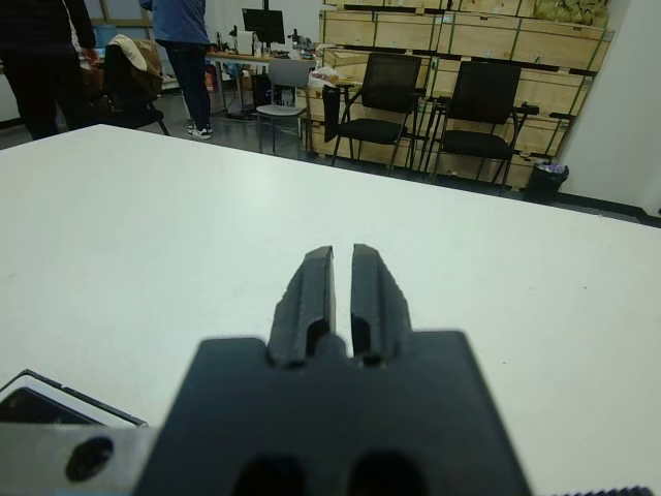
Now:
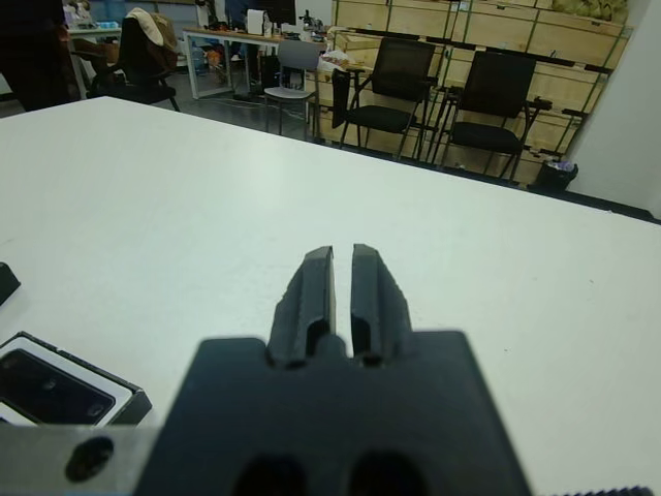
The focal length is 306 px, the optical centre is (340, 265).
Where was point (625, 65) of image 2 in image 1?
[608, 67]
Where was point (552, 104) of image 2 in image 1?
[539, 109]
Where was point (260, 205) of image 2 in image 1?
[256, 227]
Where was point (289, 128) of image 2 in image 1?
[283, 144]
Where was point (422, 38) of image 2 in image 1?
[409, 51]
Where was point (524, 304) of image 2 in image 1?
[519, 314]
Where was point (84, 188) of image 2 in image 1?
[82, 219]
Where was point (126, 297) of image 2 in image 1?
[127, 328]
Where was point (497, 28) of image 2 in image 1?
[481, 38]
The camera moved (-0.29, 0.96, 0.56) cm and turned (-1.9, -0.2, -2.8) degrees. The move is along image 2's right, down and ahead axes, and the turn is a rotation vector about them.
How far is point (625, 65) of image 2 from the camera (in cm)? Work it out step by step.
Same point in image 1: (608, 67)
Lens distortion: too large to triangulate
Estimated depth ≈ 182.5 cm
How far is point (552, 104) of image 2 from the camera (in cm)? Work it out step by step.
Same point in image 1: (539, 109)
Lens distortion: small
Without the rotation = (539, 109) rotated by (1.9, 0.2, 2.8) degrees = (552, 106)
Parallax in y = 106 - 104 = 2 px, too small to triangulate
Estimated depth ≈ 212.0 cm
